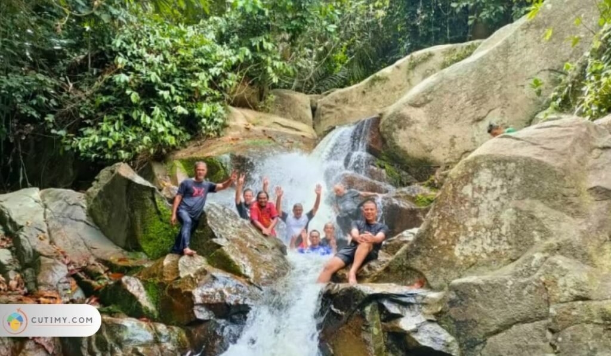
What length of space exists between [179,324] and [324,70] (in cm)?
920

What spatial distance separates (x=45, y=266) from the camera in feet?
16.9

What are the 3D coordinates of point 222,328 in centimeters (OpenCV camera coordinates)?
(-71, 129, 467)

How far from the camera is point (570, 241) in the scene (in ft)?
12.0

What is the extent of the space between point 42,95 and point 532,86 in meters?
6.99

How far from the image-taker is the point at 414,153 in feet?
28.1

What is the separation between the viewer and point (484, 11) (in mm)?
11633

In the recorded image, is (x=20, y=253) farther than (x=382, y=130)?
No

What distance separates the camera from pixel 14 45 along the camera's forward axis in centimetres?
533

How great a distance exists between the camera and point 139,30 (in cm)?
881

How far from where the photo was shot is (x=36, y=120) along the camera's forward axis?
8.16 meters

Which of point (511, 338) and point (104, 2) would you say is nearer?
point (511, 338)

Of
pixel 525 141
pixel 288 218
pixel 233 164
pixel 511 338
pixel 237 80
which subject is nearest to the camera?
pixel 511 338

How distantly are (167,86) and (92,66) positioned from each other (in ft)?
3.98

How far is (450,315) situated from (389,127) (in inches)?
210

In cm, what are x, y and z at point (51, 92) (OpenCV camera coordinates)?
(-374, -126, 801)

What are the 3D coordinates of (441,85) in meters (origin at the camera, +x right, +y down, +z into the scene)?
(2.16, -1.47, 8.65)

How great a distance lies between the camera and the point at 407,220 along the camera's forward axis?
6621 mm

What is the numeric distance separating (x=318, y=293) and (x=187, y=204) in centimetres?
161

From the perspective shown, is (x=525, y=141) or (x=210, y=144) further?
(x=210, y=144)

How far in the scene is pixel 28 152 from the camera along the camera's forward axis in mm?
8398

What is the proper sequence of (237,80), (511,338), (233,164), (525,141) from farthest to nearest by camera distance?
(237,80) > (233,164) > (525,141) > (511,338)

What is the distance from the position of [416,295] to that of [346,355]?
27.7 inches
